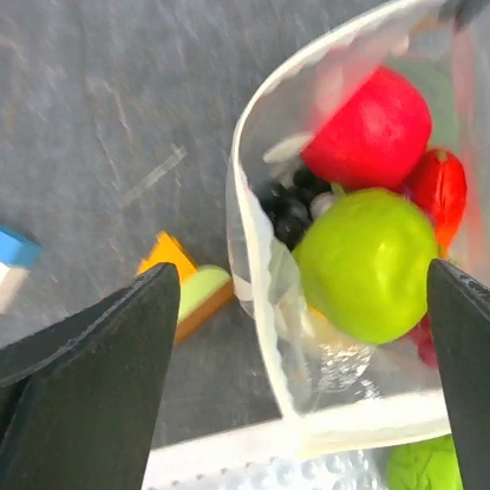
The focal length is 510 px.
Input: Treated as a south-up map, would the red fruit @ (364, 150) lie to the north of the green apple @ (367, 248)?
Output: no
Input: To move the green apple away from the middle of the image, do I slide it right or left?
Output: right
